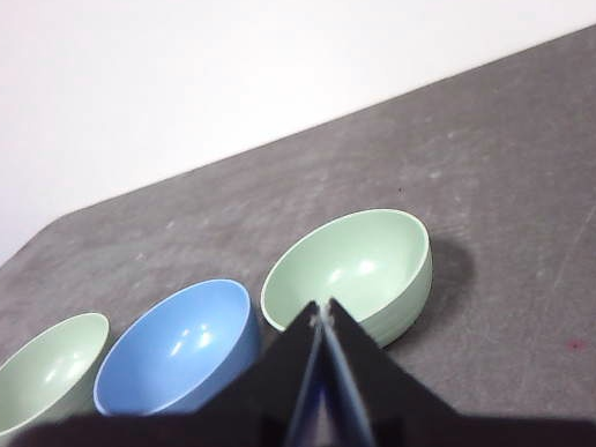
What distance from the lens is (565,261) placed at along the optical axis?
0.36 meters

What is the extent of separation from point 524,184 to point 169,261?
43.2 centimetres

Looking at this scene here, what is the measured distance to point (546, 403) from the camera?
0.939 feet

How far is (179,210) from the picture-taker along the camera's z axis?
2.633 ft

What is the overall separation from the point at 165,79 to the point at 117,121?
0.445 feet

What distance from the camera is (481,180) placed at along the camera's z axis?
1.606 ft

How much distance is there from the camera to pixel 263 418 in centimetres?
6.2

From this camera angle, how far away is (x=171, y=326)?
47.1 centimetres

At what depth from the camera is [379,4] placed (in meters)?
0.71

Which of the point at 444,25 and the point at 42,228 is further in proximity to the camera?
the point at 42,228

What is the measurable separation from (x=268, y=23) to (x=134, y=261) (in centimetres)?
39.1

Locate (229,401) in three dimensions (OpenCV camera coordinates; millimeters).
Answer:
(-11, 28, 84)

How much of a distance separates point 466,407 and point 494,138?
326 millimetres

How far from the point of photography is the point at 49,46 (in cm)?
87.4

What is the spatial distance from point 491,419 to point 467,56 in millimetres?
743

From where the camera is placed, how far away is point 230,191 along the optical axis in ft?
2.54

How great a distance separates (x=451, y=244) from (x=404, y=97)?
381 mm

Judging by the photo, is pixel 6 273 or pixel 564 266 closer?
pixel 564 266

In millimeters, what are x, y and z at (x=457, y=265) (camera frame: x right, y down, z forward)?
(128, 33, 412)

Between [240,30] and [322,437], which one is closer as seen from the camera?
[322,437]

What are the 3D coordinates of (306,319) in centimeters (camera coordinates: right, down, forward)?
(0.2, 2.1, 11.7)

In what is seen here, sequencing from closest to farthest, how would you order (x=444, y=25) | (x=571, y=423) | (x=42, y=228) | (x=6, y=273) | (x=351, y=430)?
(x=571, y=423) < (x=351, y=430) < (x=444, y=25) < (x=6, y=273) < (x=42, y=228)

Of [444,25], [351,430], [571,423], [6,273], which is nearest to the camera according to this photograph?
[571,423]
